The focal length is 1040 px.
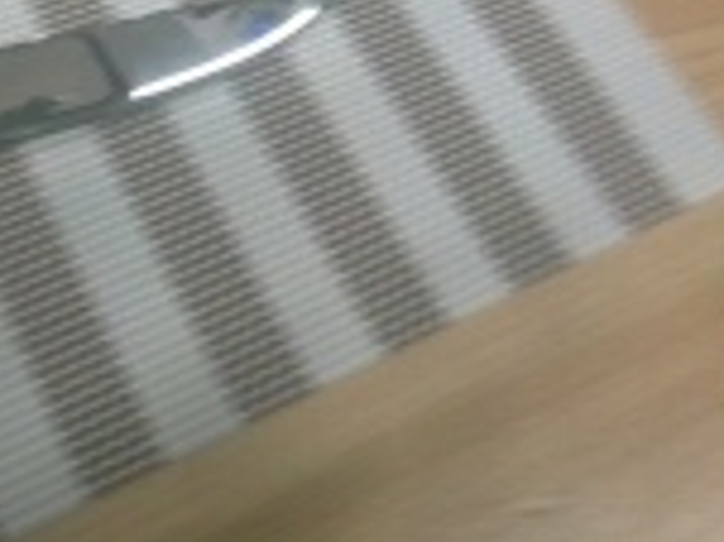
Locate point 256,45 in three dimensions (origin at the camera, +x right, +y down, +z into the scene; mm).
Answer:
(-17, -35, 161)

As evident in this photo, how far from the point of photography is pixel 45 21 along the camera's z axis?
0.154 metres

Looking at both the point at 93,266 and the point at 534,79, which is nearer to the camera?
the point at 93,266

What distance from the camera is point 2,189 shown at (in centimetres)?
14.2

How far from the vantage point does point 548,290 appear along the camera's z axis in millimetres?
163

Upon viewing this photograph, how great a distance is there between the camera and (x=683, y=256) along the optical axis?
171 mm

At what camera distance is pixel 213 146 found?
15.5cm

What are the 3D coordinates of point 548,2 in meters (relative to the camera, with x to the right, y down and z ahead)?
(0.031, -0.046, 0.183)

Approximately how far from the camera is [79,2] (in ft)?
0.515

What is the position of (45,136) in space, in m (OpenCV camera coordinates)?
(-0.046, -0.020, 0.147)

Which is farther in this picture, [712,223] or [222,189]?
[712,223]

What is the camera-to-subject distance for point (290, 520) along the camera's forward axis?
140mm

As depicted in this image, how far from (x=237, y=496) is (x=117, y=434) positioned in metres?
0.017

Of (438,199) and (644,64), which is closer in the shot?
(438,199)

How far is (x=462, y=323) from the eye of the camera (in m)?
0.157

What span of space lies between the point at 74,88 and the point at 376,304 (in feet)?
0.177

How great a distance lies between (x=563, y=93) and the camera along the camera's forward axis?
176 millimetres

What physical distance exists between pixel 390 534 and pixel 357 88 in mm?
67

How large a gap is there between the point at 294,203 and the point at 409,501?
0.145 ft

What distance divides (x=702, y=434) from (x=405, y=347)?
44mm
